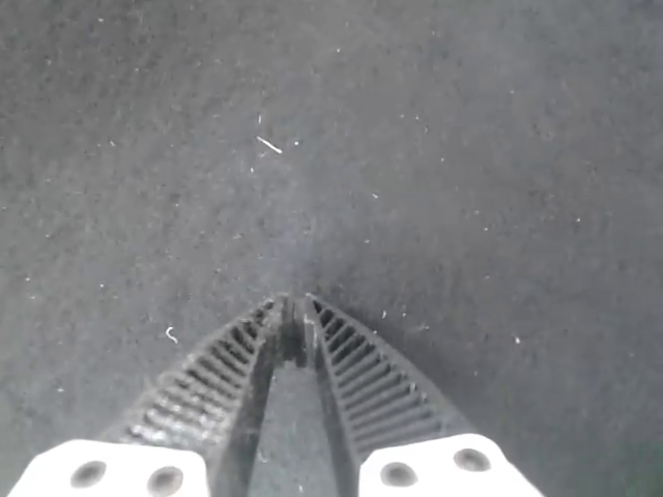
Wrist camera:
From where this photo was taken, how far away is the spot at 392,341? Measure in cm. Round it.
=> Approximately 13 centimetres.
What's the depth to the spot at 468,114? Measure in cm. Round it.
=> Approximately 14 centimetres.
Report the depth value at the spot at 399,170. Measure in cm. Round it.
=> Approximately 14 centimetres.
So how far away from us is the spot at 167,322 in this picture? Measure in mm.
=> Approximately 138 millimetres.
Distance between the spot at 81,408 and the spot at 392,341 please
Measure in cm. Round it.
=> Approximately 9 centimetres.
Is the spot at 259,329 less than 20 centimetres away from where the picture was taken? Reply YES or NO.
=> YES.
